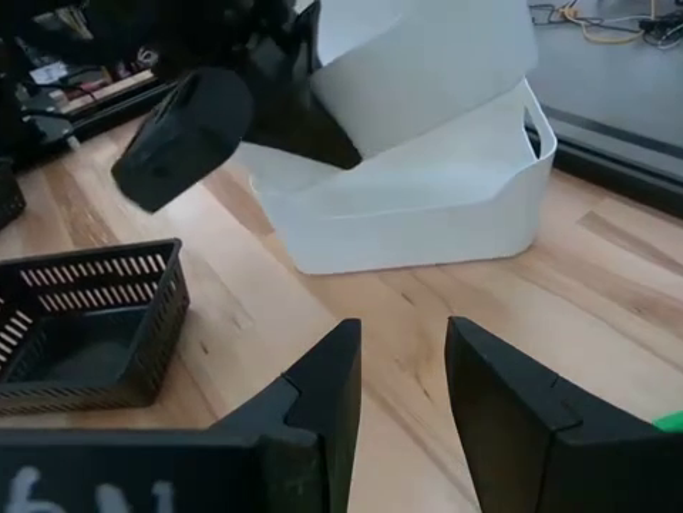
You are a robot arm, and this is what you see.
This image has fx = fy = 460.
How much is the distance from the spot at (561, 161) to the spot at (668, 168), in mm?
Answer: I get 76 mm.
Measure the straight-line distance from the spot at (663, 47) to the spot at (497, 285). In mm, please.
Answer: I'd say 2547 mm.
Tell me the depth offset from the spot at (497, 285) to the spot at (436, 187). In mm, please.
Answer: 91 mm behind.
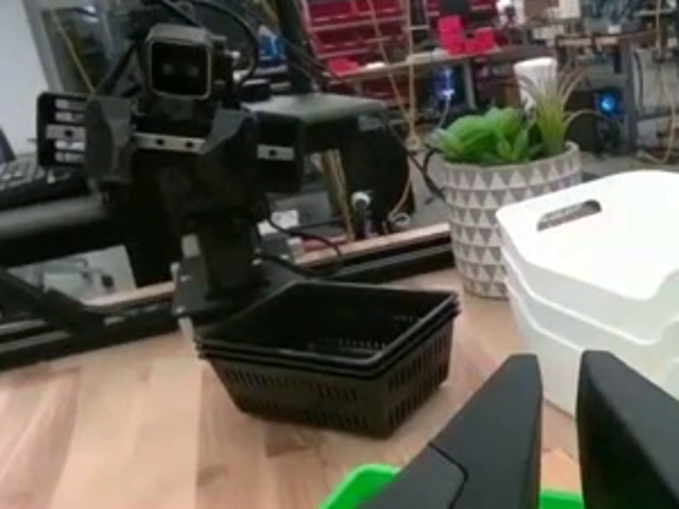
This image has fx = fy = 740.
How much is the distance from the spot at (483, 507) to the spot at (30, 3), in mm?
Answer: I get 4188 mm.
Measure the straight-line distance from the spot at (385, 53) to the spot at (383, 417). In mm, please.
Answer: I'd say 3658 mm.
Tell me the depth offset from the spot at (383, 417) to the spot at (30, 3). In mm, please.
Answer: 3328 mm behind.
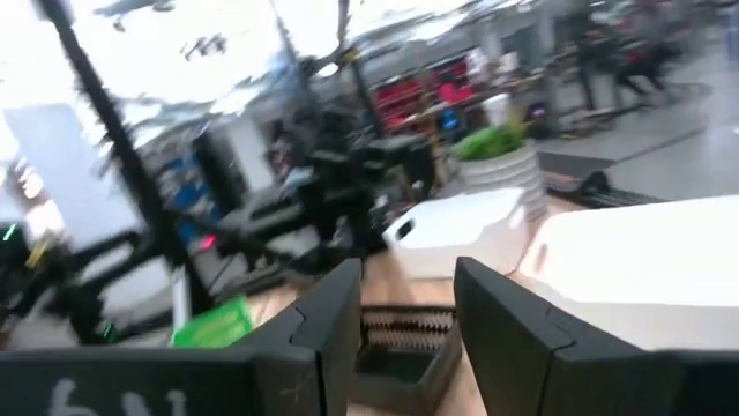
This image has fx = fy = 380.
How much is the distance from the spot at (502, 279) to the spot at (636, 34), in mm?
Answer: I get 4569 mm.
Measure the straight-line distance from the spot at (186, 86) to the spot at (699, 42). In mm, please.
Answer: I'd say 4608 mm.
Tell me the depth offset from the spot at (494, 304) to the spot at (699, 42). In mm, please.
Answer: 3437 mm behind.
